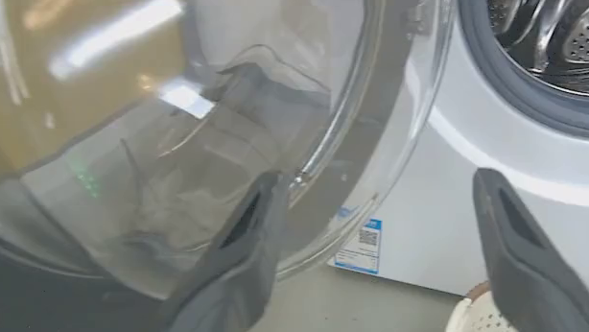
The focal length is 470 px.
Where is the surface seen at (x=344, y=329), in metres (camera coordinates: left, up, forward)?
(-0.070, -0.232, 0.667)

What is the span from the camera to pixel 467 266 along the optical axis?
2.013 feet

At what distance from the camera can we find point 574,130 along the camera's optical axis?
47.1cm

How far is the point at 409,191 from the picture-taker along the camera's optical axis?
582 millimetres

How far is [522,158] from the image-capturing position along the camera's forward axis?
511 millimetres

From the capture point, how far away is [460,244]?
0.597 m

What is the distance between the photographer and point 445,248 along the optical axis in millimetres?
612

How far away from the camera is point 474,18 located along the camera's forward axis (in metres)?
0.453

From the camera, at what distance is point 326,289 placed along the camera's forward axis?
2.396 feet

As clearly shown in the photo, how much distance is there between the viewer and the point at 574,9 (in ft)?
2.329

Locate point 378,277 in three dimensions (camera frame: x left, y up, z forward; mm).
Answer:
(-130, -178, 734)
